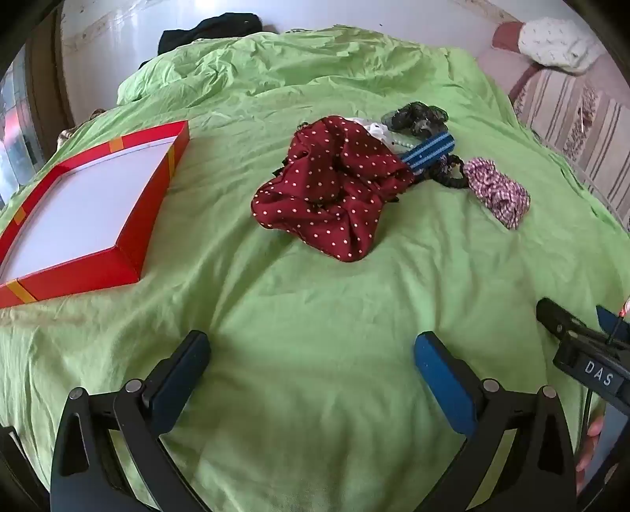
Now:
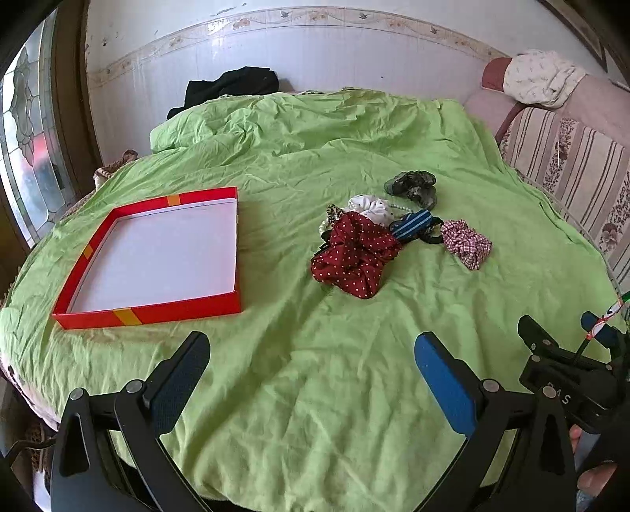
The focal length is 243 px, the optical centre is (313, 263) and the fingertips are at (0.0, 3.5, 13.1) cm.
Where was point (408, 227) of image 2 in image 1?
[420, 156]
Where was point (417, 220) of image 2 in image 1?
[434, 146]
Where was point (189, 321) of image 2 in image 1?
[75, 296]
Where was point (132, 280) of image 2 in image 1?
[46, 243]
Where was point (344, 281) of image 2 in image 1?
[310, 226]
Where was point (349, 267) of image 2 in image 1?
[320, 201]
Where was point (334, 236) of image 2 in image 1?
[294, 145]
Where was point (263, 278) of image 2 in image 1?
[185, 226]
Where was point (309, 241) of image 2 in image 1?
[266, 174]
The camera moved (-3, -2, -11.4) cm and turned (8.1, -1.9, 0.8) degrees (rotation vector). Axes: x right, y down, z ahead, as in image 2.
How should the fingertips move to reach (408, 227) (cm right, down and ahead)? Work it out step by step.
Same point in image 1: (420, 156)
Lens distortion: too large to triangulate
Depth ~ 30.7 cm
Right of the camera ~ 12.7 cm
Down from the camera ~ -4.9 cm
From the fingertips = (right, down, depth) - fingertips = (12.7, -4.9, 30.7) - (0.0, 3.5, 13.1) = (12.7, -8.4, 17.6) cm
Is that point where the fingertips would close? no
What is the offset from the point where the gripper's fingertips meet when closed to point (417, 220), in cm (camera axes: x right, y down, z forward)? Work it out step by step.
Same point in image 1: (434, 146)
Lens distortion: too large to triangulate
Depth ~ 29.7 cm
Right of the camera ~ 13.8 cm
Down from the camera ~ -5.7 cm
From the fingertips = (right, down, depth) - fingertips = (13.8, -5.7, 29.7) - (0.0, 3.5, 13.1) = (13.8, -9.2, 16.6) cm
Is that point where the fingertips would close? no
